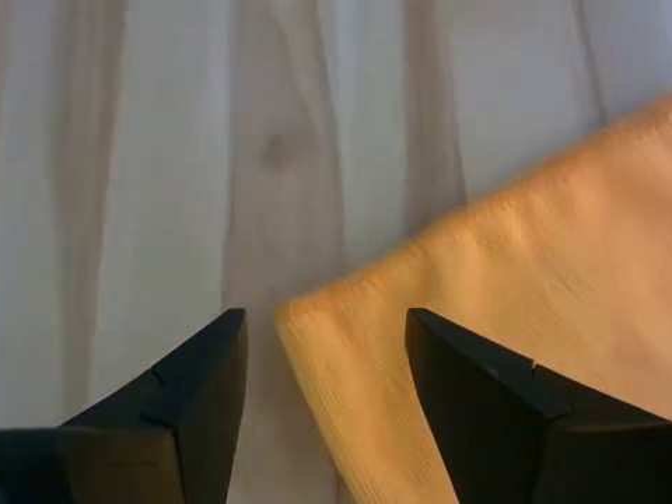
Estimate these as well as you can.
[request] does the tool need to go right to center on the yellow towel @ x=584, y=266
Reply YES or NO.
[reply] YES
[request] how much further does the gripper need to advance to be level with the yellow towel @ x=584, y=266
[reply] ~4.1 centimeters
